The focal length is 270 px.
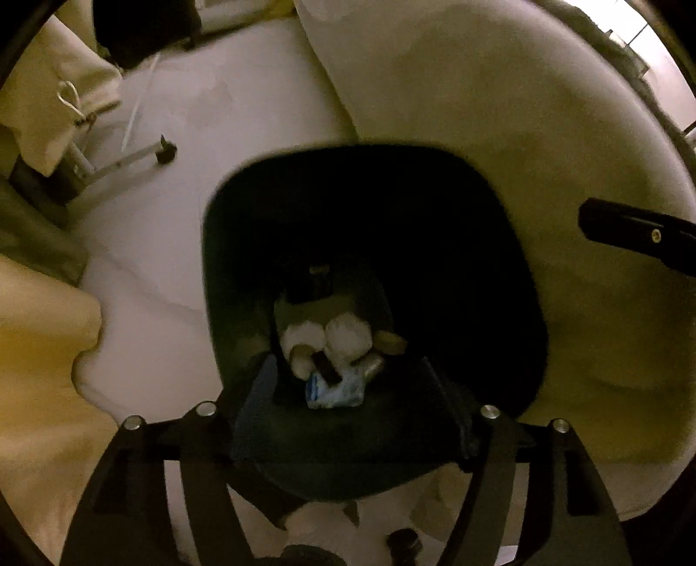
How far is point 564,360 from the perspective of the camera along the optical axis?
145 millimetres

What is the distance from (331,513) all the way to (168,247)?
0.526 m

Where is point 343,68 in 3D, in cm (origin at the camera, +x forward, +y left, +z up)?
(38.4, 0.2, 41.9)

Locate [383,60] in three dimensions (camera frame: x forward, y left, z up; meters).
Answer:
(0.271, -0.055, 0.318)

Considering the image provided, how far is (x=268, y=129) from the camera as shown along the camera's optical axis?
48.9cm

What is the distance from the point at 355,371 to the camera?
0.350 m

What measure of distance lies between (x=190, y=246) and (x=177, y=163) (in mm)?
208

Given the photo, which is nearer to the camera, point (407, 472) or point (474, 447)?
point (474, 447)

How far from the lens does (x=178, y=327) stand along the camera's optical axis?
37.9 cm

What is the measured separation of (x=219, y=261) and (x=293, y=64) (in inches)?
29.95

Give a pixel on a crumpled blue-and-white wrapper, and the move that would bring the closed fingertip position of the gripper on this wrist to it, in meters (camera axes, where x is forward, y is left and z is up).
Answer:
[335,390], offset (0.188, 0.011, -0.094)

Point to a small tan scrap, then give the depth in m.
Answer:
[392, 342], 0.387 m

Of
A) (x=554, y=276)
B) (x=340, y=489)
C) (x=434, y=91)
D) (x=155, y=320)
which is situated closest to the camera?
(x=340, y=489)

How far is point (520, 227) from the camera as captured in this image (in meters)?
0.171

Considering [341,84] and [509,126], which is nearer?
[509,126]

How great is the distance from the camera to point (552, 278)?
152 millimetres

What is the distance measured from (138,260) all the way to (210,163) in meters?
0.238

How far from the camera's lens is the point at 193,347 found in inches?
14.87

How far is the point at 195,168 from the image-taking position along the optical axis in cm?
44.2
